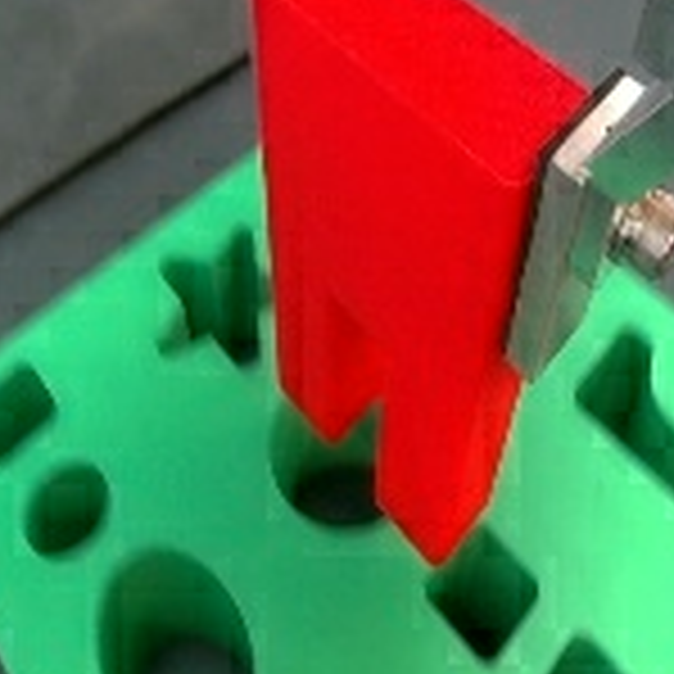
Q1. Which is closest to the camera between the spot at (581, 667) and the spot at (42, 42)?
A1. the spot at (581, 667)

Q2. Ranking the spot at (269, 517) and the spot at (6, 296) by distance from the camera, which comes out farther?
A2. the spot at (6, 296)

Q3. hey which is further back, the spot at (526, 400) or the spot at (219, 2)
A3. the spot at (219, 2)

